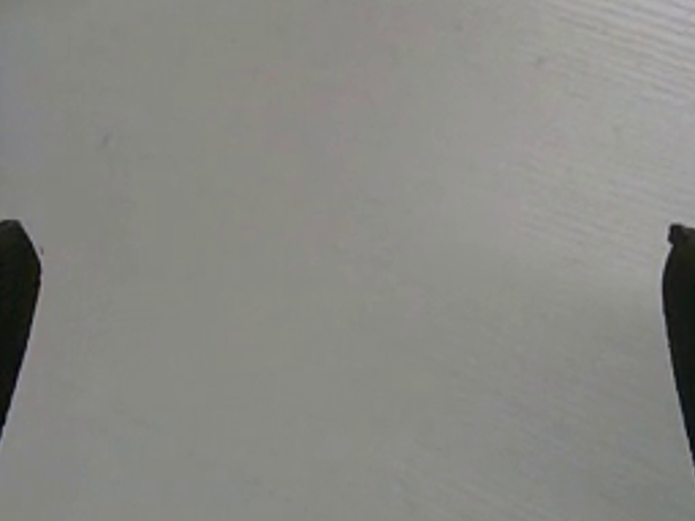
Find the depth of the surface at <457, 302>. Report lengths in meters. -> 0.426 m
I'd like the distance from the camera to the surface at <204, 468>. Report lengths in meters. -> 0.471 m
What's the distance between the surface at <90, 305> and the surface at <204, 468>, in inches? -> 3.6 in
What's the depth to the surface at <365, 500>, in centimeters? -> 44.2 cm
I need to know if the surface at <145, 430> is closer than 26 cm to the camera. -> No
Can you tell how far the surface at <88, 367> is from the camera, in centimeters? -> 49.6 cm
